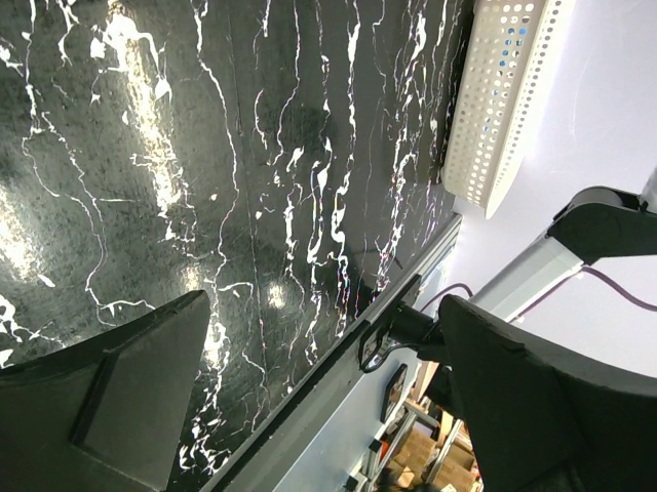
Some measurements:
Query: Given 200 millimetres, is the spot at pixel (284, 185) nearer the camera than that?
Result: no
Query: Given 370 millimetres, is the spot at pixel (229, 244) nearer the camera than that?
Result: yes
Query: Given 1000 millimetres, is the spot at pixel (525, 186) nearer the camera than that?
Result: yes
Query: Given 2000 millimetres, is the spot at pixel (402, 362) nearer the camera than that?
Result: yes
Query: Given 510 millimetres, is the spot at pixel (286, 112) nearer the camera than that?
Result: yes
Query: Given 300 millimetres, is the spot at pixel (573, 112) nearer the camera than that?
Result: no
